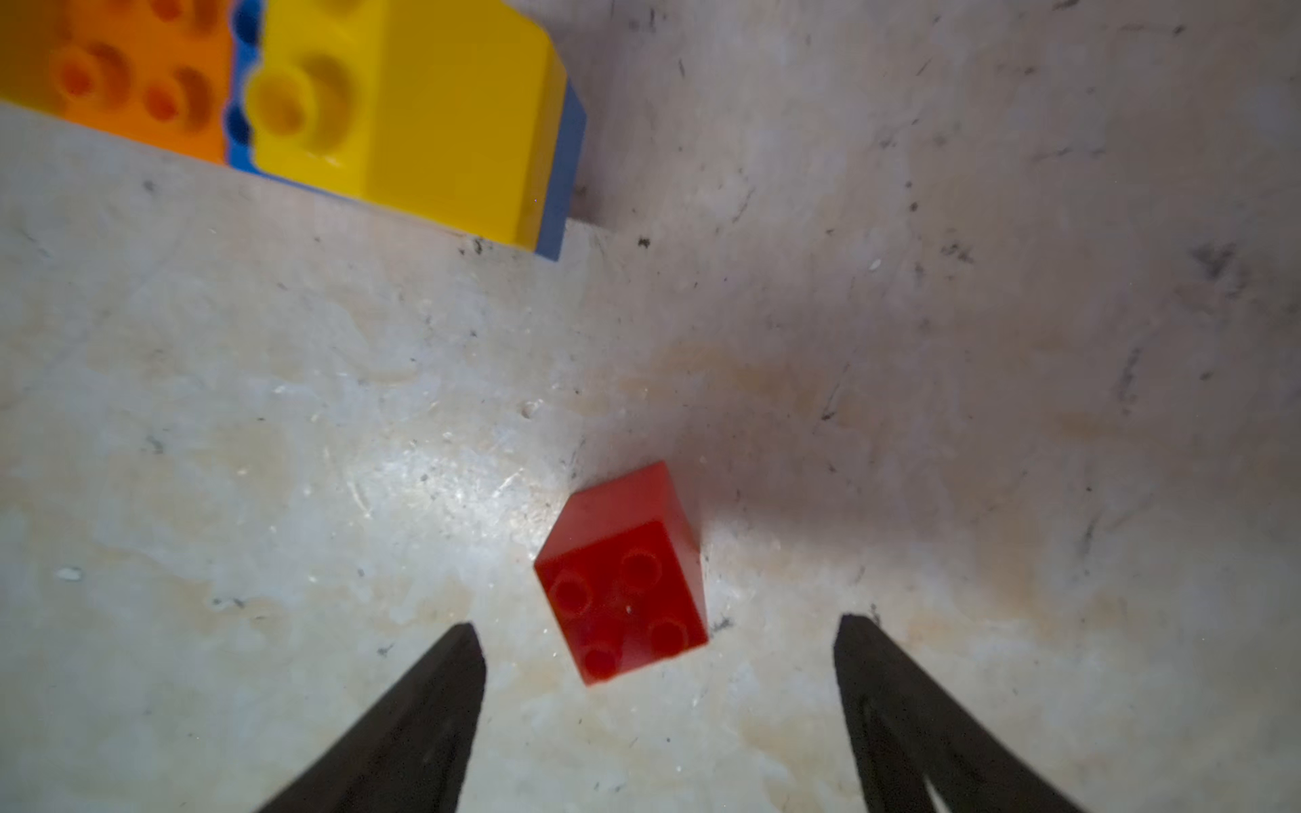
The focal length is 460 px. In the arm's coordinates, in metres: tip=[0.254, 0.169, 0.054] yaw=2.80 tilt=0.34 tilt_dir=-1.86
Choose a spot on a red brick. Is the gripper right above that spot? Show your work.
Red brick: pixel (622, 573)
Spot straight below the gripper: (658, 638)
Offset right in the picture ≈ -0.008 m
Offset up in the picture ≈ 0.014 m
Picture right, in the arm's axes = (cos(yaw), sin(yaw)) = (cos(2.80), sin(2.80)) = (-0.942, 0.335)
Picture up, in the arm's axes = (-sin(yaw), cos(yaw)) = (-0.335, -0.942)
Move = offset right · picture right + offset up · picture up = -0.008 · (-0.942, 0.335) + 0.014 · (-0.335, -0.942) = (0.003, -0.016) m
New position = tip + move = (0.254, 0.169) + (0.003, -0.016) = (0.257, 0.153) m
Distance to move = √(0.003² + (-0.016)²) = 0.016 m
Lined up (within 0.02 m)? 0.016 < 0.02, so yes
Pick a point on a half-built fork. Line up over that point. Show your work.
Half-built fork: pixel (394, 107)
Spot straight below the gripper: (658, 638)
Offset right in the picture ≈ -0.037 m
Offset up in the picture ≈ 0.092 m
Picture right, in the arm's axes = (cos(yaw), sin(yaw)) = (cos(2.80), sin(2.80)) = (-0.942, 0.335)
Picture up, in the arm's axes = (-sin(yaw), cos(yaw)) = (-0.335, -0.942)
Move = offset right · picture right + offset up · picture up = -0.037 · (-0.942, 0.335) + 0.092 · (-0.335, -0.942) = (0.004, -0.099) m
New position = tip + move = (0.254, 0.169) + (0.004, -0.099) = (0.258, 0.070) m
Distance to move = √(0.004² + (-0.099)²) = 0.099 m
Lined up before the move (within 0.02 m)? 0.099 ≥ 0.02, so no
